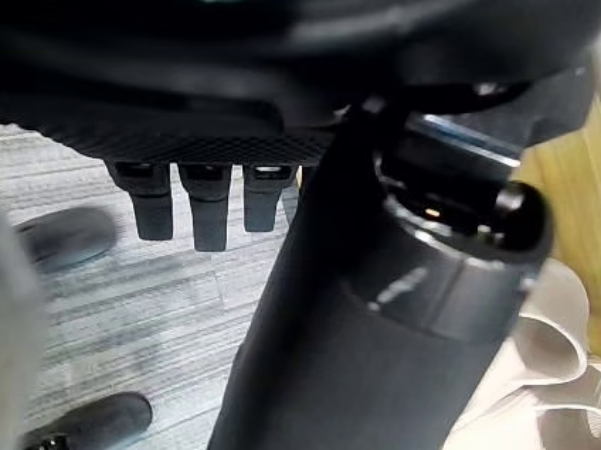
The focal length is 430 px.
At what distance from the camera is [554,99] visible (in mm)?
65

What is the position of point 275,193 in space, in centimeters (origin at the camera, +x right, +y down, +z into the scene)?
(-0.8, -1.0, 13.1)

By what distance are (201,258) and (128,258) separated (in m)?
0.104

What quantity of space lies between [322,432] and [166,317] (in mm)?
557

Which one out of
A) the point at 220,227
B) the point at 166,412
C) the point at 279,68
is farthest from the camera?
the point at 166,412

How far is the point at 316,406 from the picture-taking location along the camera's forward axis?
6.9cm

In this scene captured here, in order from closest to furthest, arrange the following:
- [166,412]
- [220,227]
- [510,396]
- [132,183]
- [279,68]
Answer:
[279,68] < [132,183] < [220,227] < [510,396] < [166,412]

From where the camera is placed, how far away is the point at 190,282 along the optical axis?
1.981 ft

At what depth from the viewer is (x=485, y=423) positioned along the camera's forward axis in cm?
39.8

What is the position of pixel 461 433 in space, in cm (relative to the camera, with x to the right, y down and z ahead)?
(14.6, 19.2, 40.1)

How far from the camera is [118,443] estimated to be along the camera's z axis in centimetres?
50.3

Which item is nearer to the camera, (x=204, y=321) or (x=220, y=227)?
(x=220, y=227)

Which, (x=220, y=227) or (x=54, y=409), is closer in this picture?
(x=220, y=227)

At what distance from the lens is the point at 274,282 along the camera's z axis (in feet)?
0.243

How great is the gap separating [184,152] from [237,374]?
1.81 inches

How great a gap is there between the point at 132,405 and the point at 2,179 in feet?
1.078

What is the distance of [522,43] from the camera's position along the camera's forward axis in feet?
0.184

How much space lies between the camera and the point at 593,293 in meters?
0.483

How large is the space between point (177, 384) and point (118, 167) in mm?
551

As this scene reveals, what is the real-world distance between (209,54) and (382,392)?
0.176 feet

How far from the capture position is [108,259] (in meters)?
0.553

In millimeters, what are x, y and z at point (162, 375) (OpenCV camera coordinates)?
(-193, 211, 574)

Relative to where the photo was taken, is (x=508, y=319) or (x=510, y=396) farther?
(x=510, y=396)
